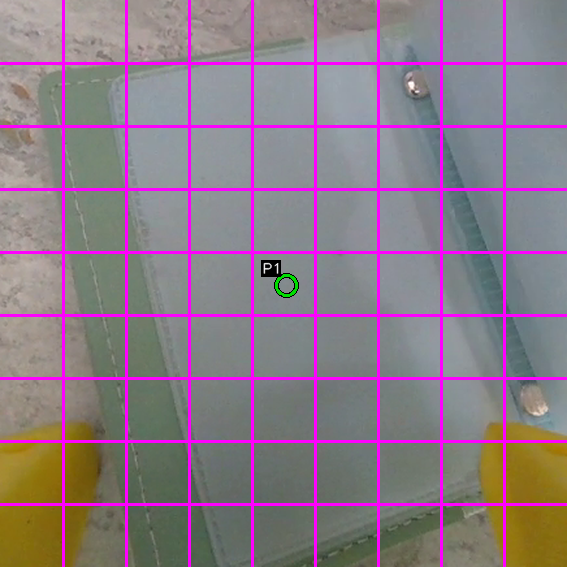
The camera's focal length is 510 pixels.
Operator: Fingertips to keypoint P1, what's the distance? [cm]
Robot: ~3.2 centimetres
